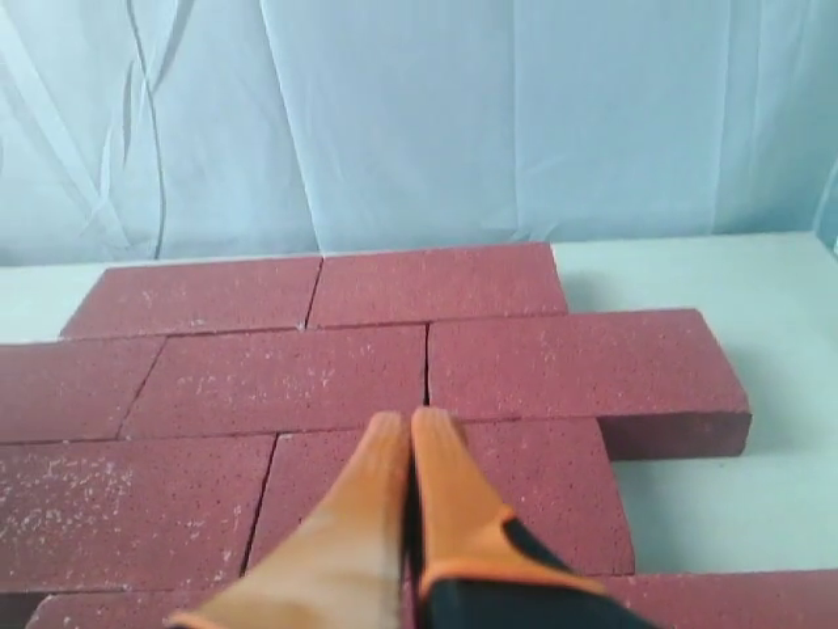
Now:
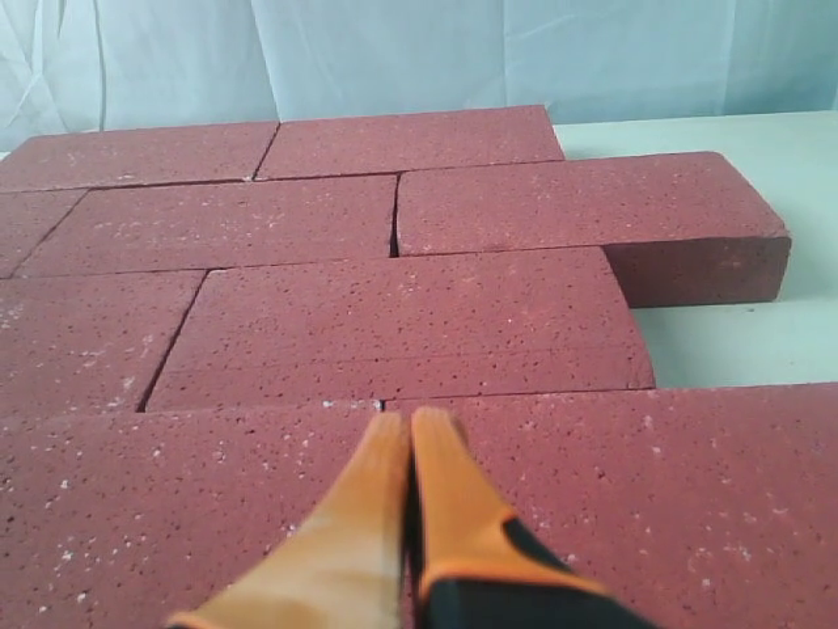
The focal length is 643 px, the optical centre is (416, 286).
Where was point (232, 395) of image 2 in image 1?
hidden
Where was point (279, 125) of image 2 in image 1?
[322, 261]
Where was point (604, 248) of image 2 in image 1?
[599, 420]
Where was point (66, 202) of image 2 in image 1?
[150, 351]
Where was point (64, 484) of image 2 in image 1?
out of view
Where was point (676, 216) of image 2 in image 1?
[659, 387]
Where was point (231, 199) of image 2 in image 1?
[288, 352]
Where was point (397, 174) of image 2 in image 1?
[426, 325]
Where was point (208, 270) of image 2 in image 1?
[278, 434]
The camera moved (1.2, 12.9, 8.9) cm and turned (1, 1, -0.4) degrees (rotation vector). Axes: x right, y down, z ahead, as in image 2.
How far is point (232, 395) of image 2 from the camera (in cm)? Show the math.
Match in image 1: hidden, so can't triangulate
Depth ~ 30.5 cm
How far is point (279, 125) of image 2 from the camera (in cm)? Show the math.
Match in image 1: (322, 261)
Lens distortion: small
Without the rotation = (322, 261) rotated by (-1, -1, 0.4) degrees = (311, 271)
Parallax in y = 271 - 125 = 146 px
Pixels from centre = 271 - 286 = -15 px
Depth = (focal length * move down - pixels from centre * move ahead) / parallax = (643 * 12.9 - (-15) * 8.9) / 146 = (8294.7 - (-133.5)) / 146 = 8428.2 / 146 = 57.7 cm
